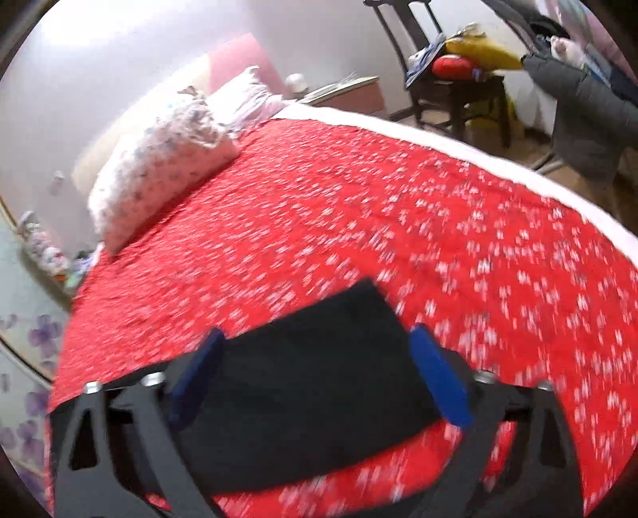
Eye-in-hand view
Camera-to-surface at x=491, y=395 range? No need to be exact. Write numbers in words.
Fifty-nine millimetres.
distance from camera to the surface at x=468, y=305? No need to be exact. Write numbers in words.
One hundred seventy-two millimetres.
In three-dimensional space, how far apart are the surface at x=468, y=305 and the surface at x=304, y=289? No need to be exact. Write numbers in words.
One hundred sixty-four millimetres.
What distance is there between the surface at x=491, y=395 and the surface at x=384, y=65? No need to be exact. Write numbers in words.
One thousand nine hundred eighty-six millimetres.
Out of the surface at x=304, y=289 and the surface at x=284, y=53, which one is the farther away?
The surface at x=284, y=53.
